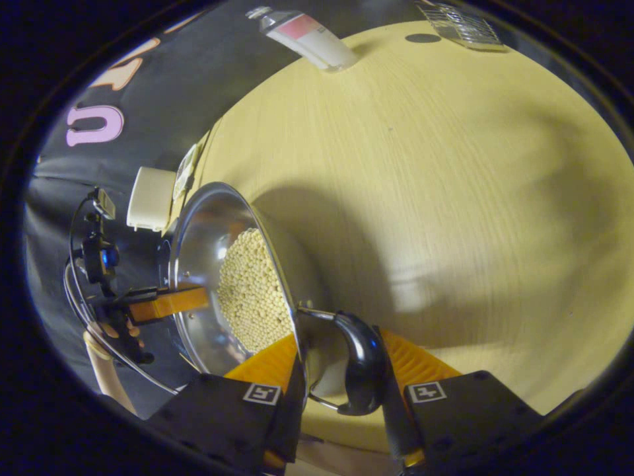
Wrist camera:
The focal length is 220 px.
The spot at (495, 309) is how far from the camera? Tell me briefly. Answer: Somewhere near 10.1 centimetres.
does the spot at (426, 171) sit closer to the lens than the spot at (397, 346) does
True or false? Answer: false
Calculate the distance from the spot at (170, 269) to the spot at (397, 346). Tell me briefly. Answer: Around 32.2 centimetres, point to point.
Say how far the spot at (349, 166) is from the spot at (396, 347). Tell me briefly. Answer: Roughly 17.2 centimetres.
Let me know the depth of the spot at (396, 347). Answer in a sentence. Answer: The spot at (396, 347) sits about 10.3 centimetres away.
